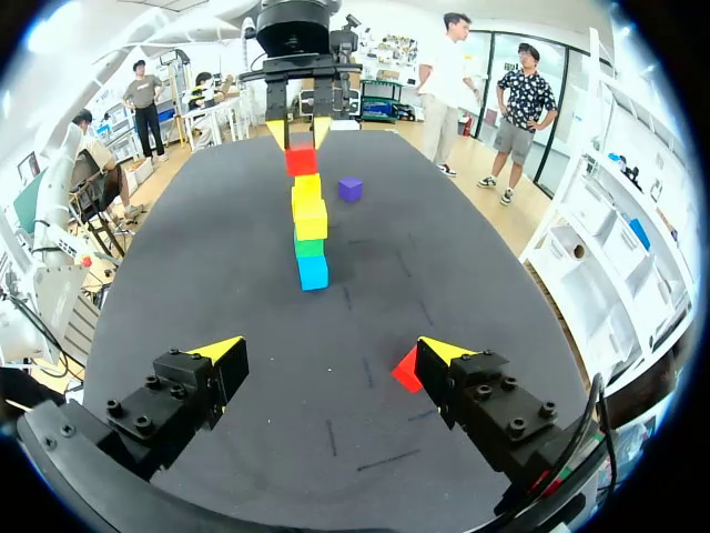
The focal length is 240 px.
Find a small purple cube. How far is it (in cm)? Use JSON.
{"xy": [348, 185], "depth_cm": 37.6}
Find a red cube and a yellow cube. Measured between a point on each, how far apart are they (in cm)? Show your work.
Red cube: pixel (302, 163), depth ≈ 23.4 cm
Yellow cube: pixel (312, 215), depth ≈ 21.8 cm
Gap across the image ≈ 6.3 cm
Depth gap = 23.4 - 21.8 = 1.6 cm
Total distance = √(gap across the image² + depth gap²) = √(6.3² + 1.6²) = 6.5 cm
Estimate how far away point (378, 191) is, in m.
0.416
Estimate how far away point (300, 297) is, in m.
0.261
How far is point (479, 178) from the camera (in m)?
2.119
